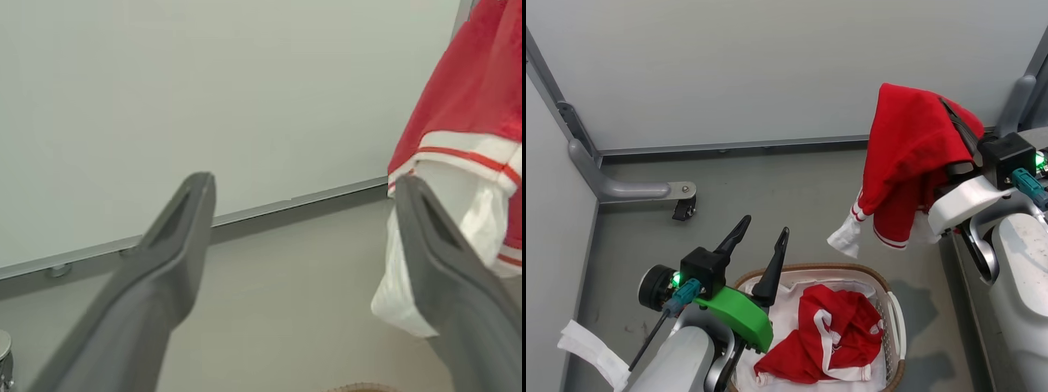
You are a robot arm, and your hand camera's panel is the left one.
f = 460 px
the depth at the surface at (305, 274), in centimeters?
Around 76.4 centimeters.
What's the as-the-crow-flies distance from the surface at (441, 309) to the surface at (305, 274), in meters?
Around 0.694 meters.
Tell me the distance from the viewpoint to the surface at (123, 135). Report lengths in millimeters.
Around 602 millimeters.
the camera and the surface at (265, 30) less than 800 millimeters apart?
Yes.
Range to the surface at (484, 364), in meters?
Around 0.065 meters.
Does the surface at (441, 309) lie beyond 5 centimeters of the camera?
Yes.
